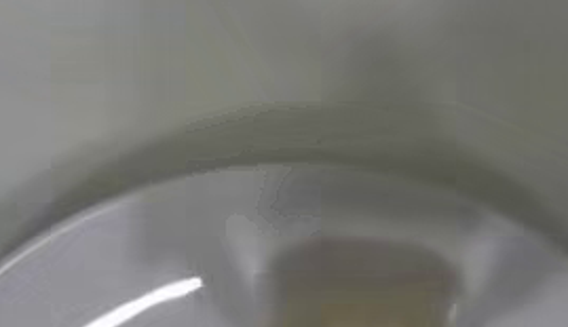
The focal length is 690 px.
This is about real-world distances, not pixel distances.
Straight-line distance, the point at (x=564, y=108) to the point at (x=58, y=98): 18.6 centimetres.
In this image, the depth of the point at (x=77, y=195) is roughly 25.0 centimetres.
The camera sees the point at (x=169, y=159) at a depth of 25.2 centimetres.
